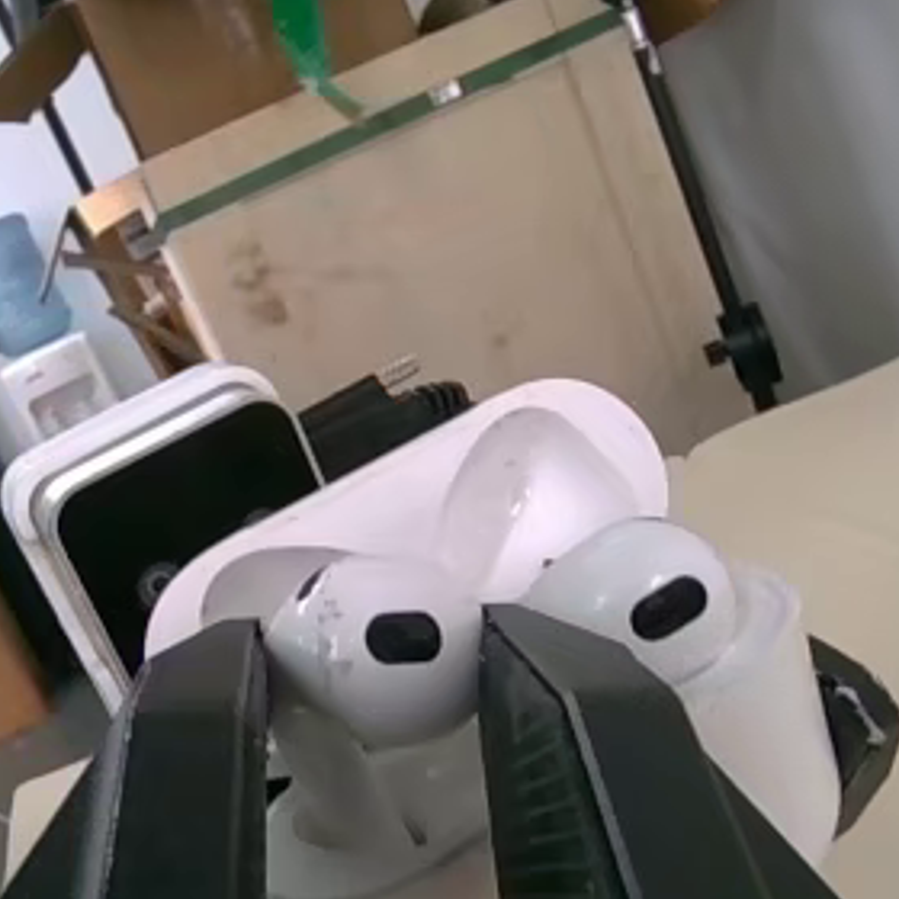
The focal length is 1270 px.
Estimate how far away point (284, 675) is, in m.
0.10
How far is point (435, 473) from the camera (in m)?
0.12
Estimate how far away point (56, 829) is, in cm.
7.2
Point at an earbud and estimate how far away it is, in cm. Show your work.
Location: (650, 589)
Edge pixels: (573, 549), (731, 635)
Size in pixels = sqrt((731 - 573)^2 + (635 - 549)^2) = 180 px
True size ≈ 1.5 cm
Depth = focal length * true size / size in pixels = 1270 * 1.5 / 180 = 10.6 cm
